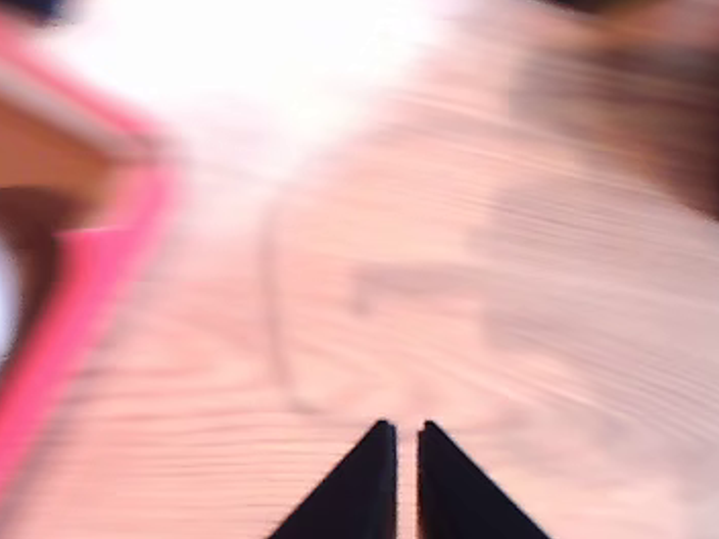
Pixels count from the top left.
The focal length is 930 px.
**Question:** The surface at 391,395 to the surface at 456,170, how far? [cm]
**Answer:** Somewhere around 10.3cm.

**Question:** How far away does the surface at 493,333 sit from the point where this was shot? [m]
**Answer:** Roughly 0.403m.

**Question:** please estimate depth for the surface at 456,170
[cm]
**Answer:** About 41.0cm from the camera.

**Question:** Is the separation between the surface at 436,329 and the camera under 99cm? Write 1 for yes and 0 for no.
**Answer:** 1

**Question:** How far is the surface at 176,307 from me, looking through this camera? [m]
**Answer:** 0.386m, roughly.

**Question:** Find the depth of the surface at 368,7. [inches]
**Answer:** 16.3in or so.

